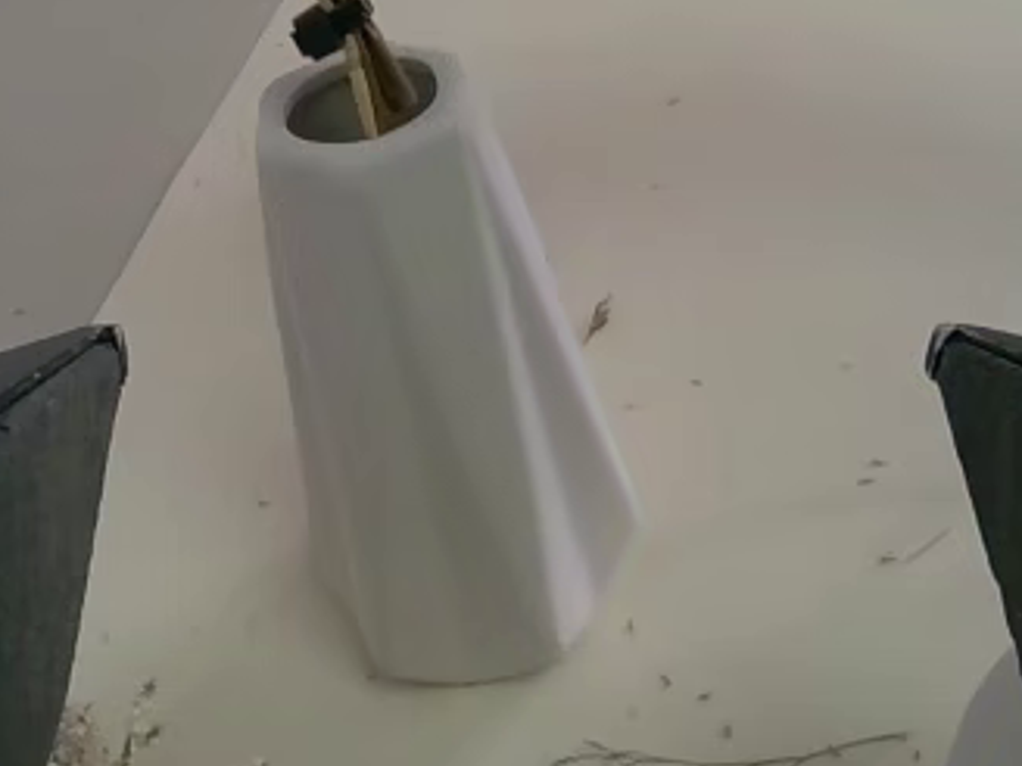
* **the tall white vase grip opening:** 6.2 cm
* **camera depth of the tall white vase:** 25.9 cm
